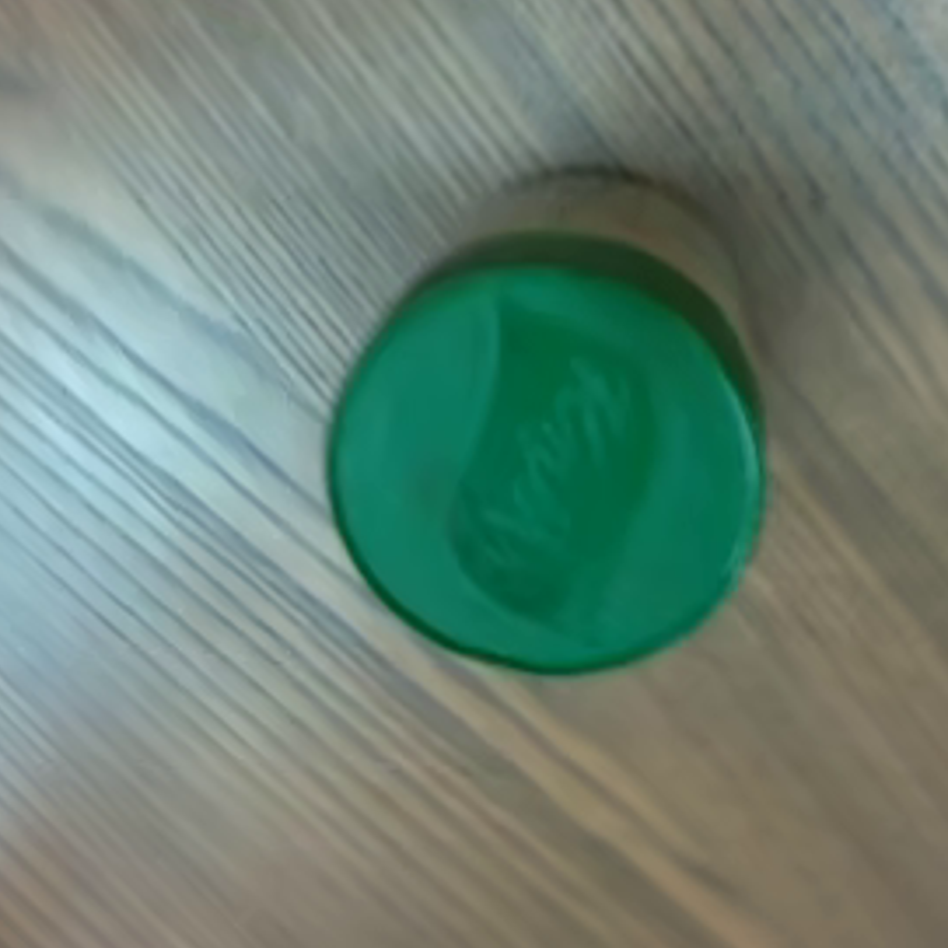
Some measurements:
Side to side, the width of the green lid is about 62 millimeters.
The range from the camera to the green lid is 162 millimeters.
